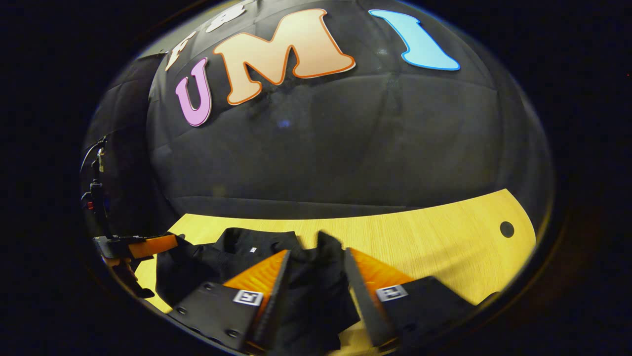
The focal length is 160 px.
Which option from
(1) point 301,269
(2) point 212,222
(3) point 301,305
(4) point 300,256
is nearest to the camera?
(3) point 301,305

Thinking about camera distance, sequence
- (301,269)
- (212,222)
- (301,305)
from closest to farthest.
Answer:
(301,305) < (301,269) < (212,222)

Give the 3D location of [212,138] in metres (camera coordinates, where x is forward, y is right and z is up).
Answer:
(0.451, -0.345, 0.216)

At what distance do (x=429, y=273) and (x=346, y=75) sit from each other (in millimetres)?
436

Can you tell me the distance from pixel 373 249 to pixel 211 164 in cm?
60.0

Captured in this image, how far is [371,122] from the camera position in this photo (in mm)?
306

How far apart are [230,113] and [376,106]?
39.6 cm

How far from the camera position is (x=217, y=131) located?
43.0 cm

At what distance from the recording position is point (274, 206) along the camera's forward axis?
0.53m

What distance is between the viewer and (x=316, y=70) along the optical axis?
0.27 meters

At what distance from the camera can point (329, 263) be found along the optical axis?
0.22 metres

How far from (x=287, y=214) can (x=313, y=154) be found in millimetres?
250

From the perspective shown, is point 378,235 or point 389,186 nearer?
point 378,235

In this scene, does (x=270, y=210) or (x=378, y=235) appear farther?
(x=270, y=210)

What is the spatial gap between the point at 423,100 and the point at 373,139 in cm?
16.6

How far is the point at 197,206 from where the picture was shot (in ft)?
2.28

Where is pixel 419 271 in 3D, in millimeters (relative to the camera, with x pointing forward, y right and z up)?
(162, 146, -121)

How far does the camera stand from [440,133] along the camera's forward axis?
0.26m

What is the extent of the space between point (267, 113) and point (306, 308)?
1.491 ft

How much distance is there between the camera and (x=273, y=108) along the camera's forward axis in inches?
13.73

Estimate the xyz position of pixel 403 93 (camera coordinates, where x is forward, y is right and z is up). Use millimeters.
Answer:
(243, 192, 240)

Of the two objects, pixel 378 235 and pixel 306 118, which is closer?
pixel 378 235

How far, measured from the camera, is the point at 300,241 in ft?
0.93
